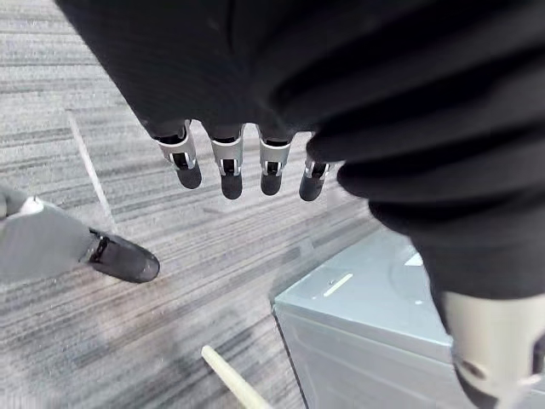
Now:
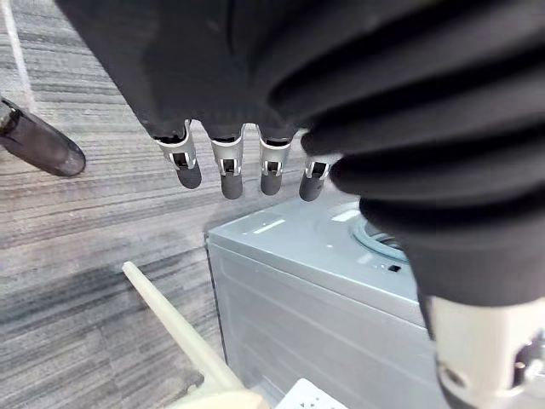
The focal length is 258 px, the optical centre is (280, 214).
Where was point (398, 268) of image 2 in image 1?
hidden
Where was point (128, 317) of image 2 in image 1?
[212, 403]
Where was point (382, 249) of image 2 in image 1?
hidden
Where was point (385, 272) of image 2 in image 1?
hidden
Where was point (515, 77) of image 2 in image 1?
on the gripper
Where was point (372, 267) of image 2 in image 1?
hidden
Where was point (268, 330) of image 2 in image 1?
[357, 403]
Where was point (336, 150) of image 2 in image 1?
on the gripper
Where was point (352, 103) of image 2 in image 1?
on the gripper
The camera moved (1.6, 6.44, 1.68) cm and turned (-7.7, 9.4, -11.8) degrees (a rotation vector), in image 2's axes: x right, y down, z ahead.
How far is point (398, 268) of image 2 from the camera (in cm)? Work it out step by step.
Match in image 1: hidden, so can't triangulate
Depth by eye ≈ 35.3 cm
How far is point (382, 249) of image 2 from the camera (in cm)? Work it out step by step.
Match in image 1: hidden, so can't triangulate
Depth by eye ≈ 39.7 cm
